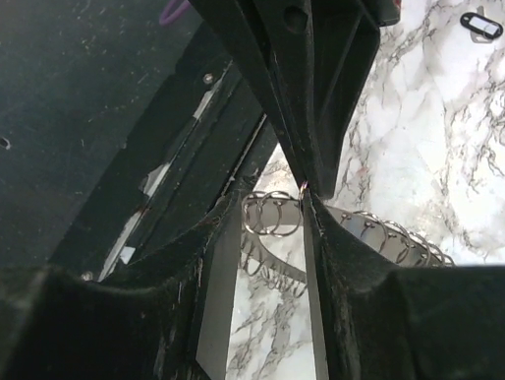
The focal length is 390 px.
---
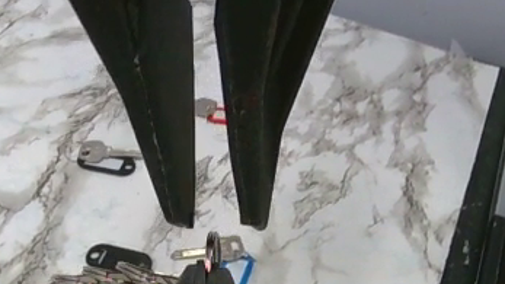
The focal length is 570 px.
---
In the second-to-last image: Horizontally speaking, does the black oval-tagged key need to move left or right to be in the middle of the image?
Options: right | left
left
